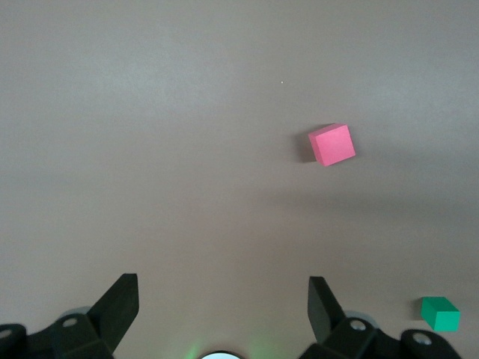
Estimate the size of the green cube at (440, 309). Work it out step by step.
Physical size ≈ 7.0 cm
Edges: (440, 297), (440, 330)
Size in the image = 330 - 297 = 33 px
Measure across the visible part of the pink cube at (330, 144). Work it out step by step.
Physical size ≈ 6.7 cm
Edges: (314, 150), (350, 138)
Size in the image = √((350 - 314)² + (150 - 138)²) = 38 px
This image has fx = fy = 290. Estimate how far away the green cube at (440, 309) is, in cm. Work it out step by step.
Depth = focal length × physical size / size in the image = 290 × 7.0 / 33 = 61.5 cm
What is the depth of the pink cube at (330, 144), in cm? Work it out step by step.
Depth = focal length × physical size / size in the image = 290 × 6.7 / 38 = 51.1 cm
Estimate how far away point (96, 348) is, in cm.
8.4
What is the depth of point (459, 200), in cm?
60.1
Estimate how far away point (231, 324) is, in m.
0.684
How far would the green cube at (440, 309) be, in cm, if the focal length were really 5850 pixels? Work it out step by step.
Depth = focal length × physical size / size in the image = 5850 × 7.0 / 33 = 1240.9 cm
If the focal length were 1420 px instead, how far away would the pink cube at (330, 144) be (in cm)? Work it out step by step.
Depth = focal length × physical size / size in the image = 1420 × 6.7 / 38 = 250.4 cm
